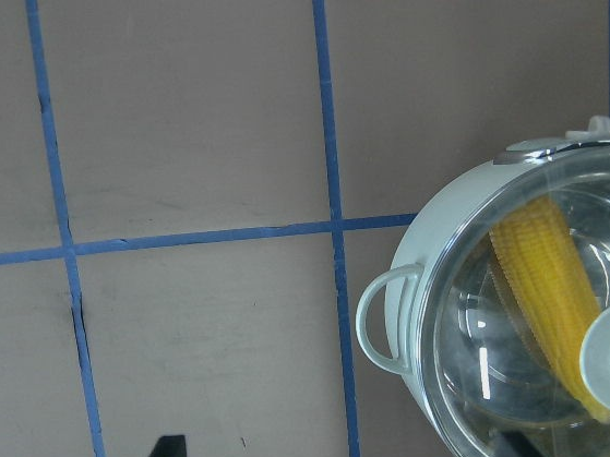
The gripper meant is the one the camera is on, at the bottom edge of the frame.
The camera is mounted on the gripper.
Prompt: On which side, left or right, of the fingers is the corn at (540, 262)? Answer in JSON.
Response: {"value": "right"}

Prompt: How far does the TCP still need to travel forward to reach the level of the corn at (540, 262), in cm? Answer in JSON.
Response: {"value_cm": 19.5}

